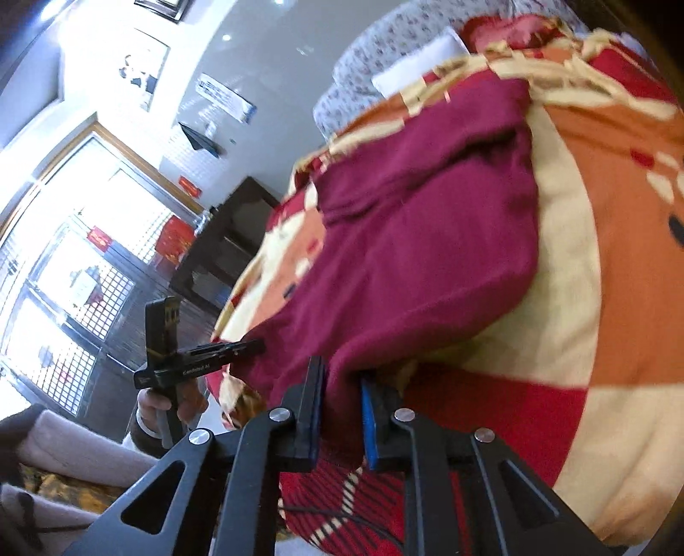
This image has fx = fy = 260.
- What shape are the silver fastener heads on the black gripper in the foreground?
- Round
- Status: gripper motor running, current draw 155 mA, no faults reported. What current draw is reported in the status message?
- The reported current draw is 155 mA.
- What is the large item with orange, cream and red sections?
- It is a blanket or similar fabric covering.
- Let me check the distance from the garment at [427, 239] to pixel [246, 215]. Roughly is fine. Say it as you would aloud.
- two hundred twenty-seven centimetres
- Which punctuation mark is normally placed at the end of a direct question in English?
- A question mark is normally placed at the end of a direct question.
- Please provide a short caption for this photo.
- Black grippers hold a maroon garment over a colourful patterned blanket in a room.
